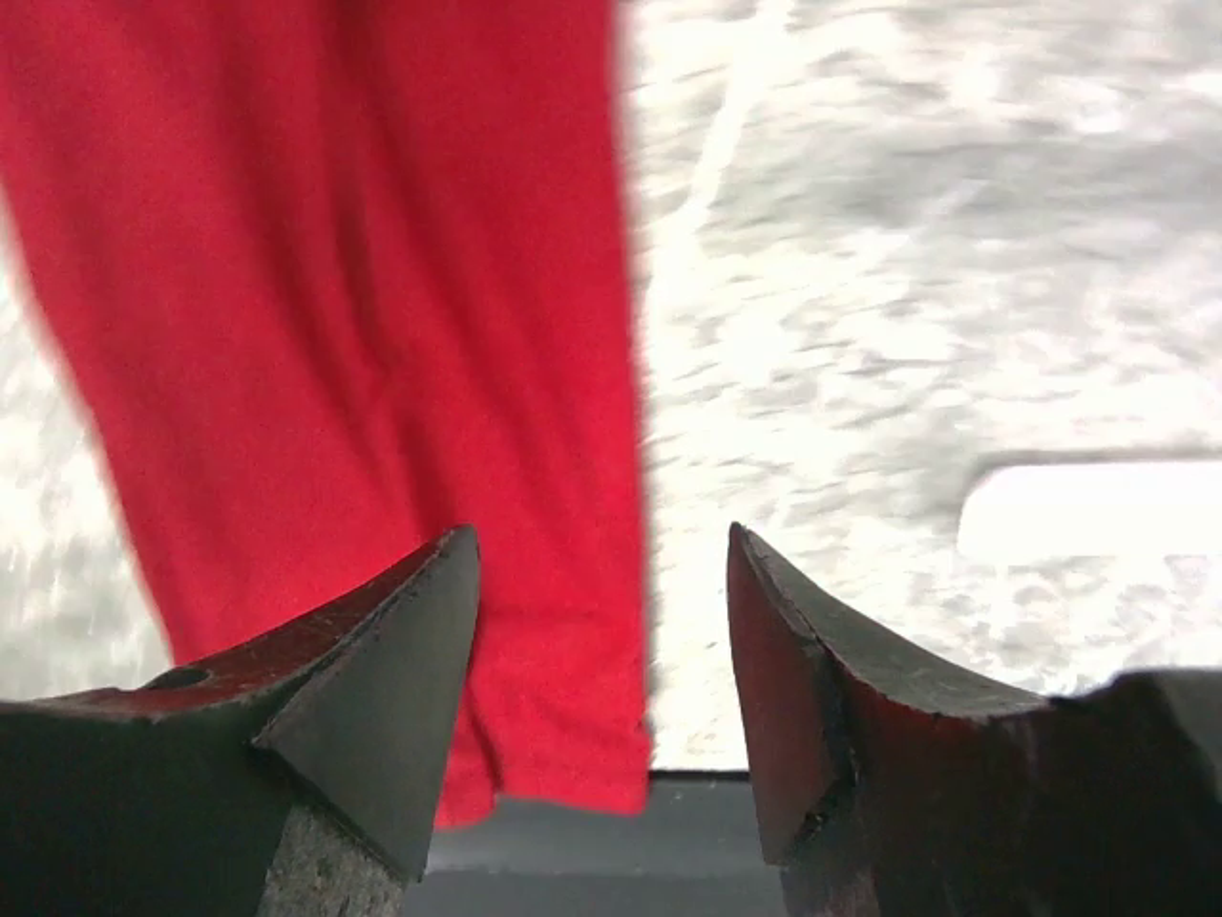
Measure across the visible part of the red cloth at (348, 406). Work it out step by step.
True span: about 22.0 cm
Endpoints: (96, 419), (632, 393)
Apparent span = sqrt((632 - 96)^2 + (419 - 393)^2) = 537 px
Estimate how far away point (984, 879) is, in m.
0.050
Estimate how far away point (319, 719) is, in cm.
7.7
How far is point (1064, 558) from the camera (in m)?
0.302
